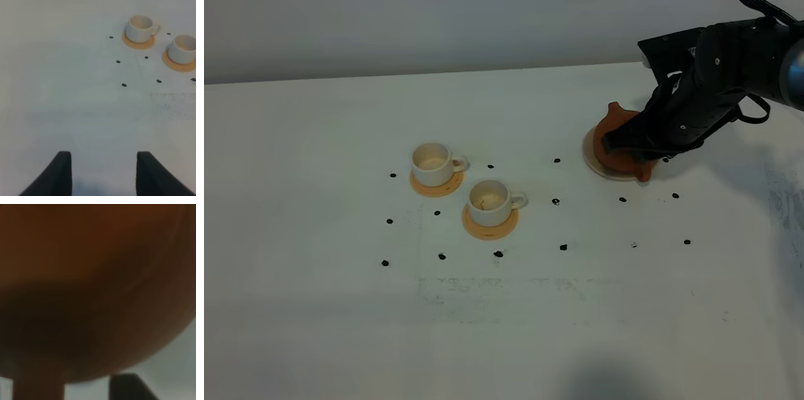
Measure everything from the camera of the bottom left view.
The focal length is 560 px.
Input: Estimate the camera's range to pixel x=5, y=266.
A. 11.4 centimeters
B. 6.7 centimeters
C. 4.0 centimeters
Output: A
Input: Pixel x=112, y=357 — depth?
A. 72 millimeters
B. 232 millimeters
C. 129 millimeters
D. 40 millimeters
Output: C
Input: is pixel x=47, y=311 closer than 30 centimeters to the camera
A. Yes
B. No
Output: A
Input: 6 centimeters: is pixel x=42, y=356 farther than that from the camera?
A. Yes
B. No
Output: A
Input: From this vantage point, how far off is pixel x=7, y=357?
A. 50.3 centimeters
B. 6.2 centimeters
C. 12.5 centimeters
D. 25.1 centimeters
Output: C
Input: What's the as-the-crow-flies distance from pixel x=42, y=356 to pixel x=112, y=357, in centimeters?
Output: 1.6 centimeters
